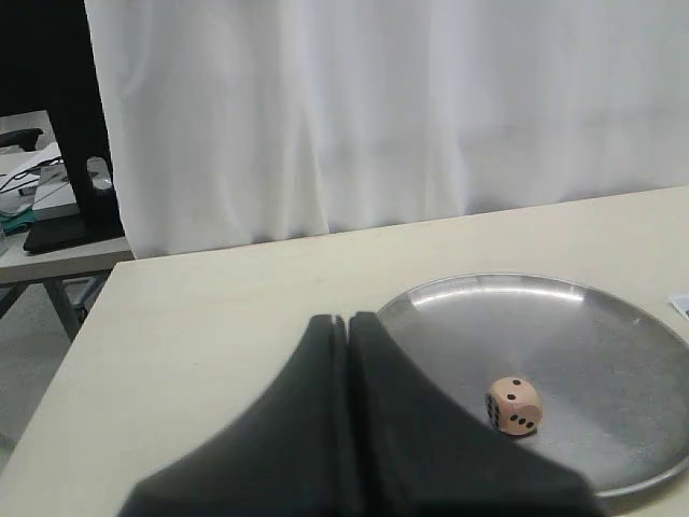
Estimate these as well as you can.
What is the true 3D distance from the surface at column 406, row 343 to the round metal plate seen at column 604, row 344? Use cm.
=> In the real scene, the surface at column 406, row 343 and the round metal plate seen at column 604, row 344 are separated by 16.4 cm, point to point.
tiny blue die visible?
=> No.
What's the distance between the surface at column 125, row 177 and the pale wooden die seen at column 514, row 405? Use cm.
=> Measured in 3D, the distance from the surface at column 125, row 177 to the pale wooden die seen at column 514, row 405 is 49.7 cm.
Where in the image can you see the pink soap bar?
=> I'd need a view that shows the pink soap bar, and this one doesn't.
